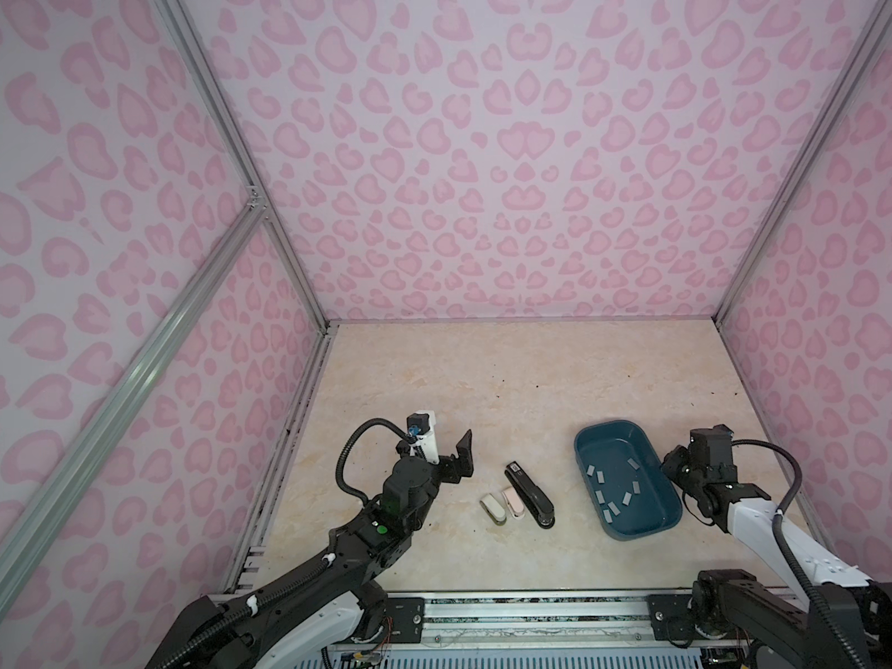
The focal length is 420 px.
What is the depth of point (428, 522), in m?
0.865
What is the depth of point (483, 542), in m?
0.839
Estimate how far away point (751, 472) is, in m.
0.934
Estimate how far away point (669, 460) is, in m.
0.824
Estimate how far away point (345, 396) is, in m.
1.073
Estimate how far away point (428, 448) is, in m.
0.710
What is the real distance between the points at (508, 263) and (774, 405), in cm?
77.2
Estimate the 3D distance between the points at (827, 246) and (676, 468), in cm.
57.1
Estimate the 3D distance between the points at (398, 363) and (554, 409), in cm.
44.0
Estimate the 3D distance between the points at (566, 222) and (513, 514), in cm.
69.5
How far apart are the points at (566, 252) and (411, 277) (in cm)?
42.7
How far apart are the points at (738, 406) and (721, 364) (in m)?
0.137
